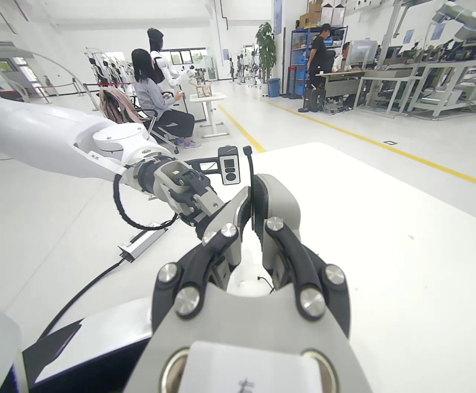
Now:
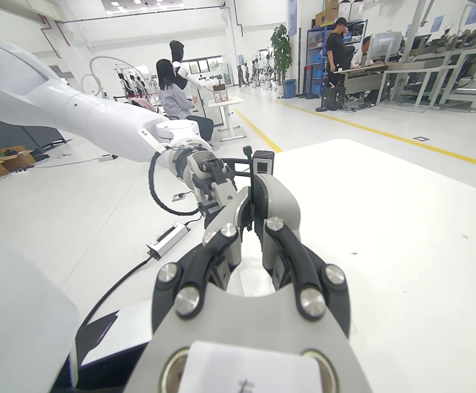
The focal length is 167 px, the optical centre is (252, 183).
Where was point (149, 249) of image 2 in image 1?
[122, 251]
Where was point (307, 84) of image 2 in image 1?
[290, 84]
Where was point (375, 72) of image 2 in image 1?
[353, 77]
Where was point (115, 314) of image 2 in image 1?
[79, 322]
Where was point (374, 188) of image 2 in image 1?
[341, 192]
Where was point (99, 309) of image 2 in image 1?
[63, 318]
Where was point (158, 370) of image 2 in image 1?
on the gripper
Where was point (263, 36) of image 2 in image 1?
[248, 31]
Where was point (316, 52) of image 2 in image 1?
[300, 53]
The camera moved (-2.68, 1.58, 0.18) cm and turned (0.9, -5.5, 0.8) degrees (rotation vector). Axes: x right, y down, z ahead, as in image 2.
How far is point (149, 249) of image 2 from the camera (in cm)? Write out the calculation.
Match in image 1: (122, 251)
Lens distortion: small
Corrected for the turn = (122, 251) rotated by (-0.9, 5.5, -0.8) degrees = (146, 251)
Disparity in x = 146 - 149 = -3 px, too small to triangulate
Estimated depth: about 121.0 cm
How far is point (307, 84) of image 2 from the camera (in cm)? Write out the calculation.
Match in image 1: (290, 84)
Lens distortion: small
Corrected for the turn = (290, 84) rotated by (-0.9, 5.5, -0.8) degrees = (305, 84)
Disparity in x = 305 - 307 = -2 px, too small to triangulate
Estimated depth: about 471.2 cm
